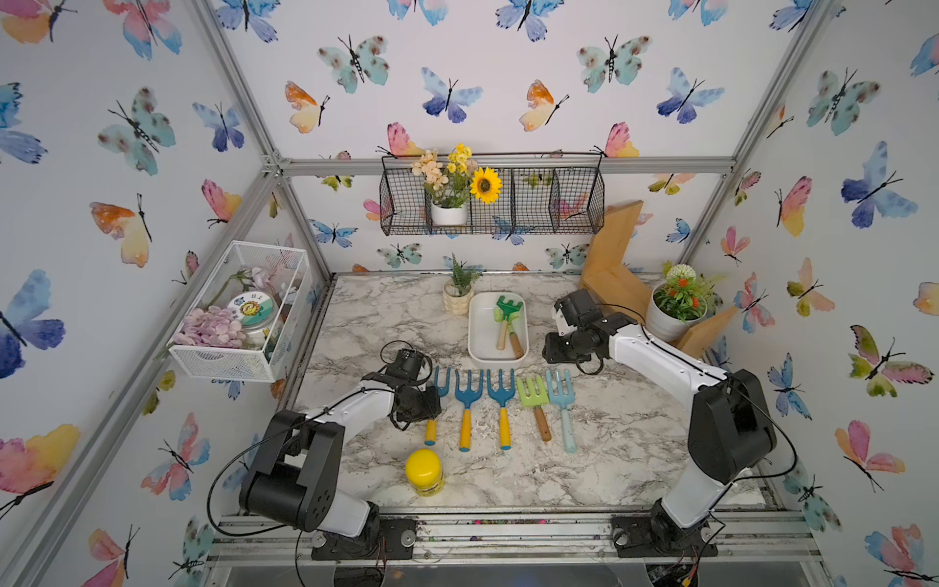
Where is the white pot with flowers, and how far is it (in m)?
(449, 185), 0.880 m
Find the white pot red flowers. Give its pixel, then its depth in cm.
(683, 297), 83.7 cm
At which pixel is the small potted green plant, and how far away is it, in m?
(458, 291), 1.122 m
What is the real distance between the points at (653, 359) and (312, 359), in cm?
88.0
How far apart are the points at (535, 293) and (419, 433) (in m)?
0.563
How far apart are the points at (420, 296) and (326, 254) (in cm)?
33.8
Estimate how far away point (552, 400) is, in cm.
94.6
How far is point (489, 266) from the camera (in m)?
1.278
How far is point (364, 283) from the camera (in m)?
1.225
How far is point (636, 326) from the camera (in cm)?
63.4
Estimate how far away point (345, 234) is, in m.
1.149
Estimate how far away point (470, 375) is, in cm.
99.1
